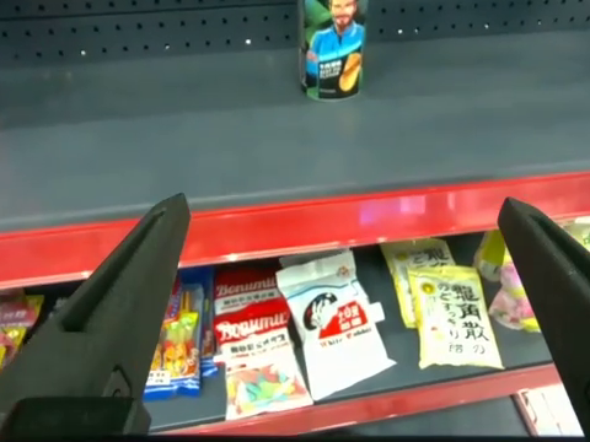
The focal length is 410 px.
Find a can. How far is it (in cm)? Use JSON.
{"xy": [332, 36], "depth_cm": 37.5}
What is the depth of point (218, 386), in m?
0.630
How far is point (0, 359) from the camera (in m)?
0.627
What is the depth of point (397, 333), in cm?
69.7
